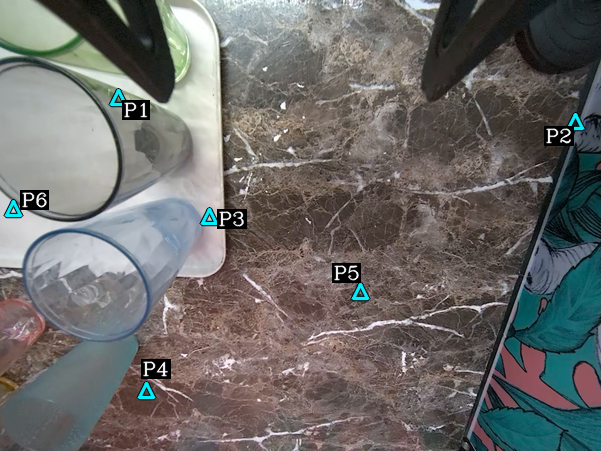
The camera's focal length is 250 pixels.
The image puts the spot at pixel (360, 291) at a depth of 34.2 cm.
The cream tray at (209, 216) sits 30.4 cm from the camera.
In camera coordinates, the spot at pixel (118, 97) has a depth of 16.4 cm.
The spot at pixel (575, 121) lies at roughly 32.9 cm from the camera.
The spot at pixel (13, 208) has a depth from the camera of 29.9 cm.
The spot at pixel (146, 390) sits 38.9 cm from the camera.
